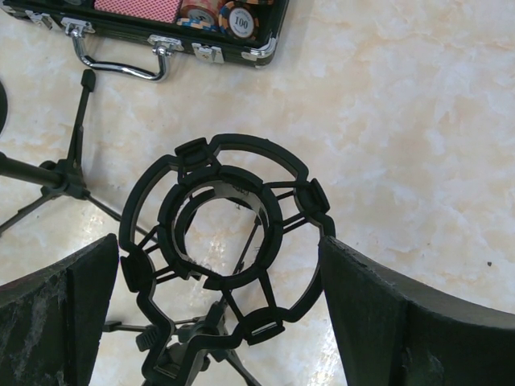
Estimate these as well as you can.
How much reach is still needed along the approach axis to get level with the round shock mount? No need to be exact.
3 centimeters

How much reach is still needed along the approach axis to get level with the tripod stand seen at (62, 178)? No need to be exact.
13 centimeters

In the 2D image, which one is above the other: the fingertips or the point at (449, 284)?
the fingertips

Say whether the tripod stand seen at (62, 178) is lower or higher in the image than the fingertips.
higher

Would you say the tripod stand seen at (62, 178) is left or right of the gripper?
left

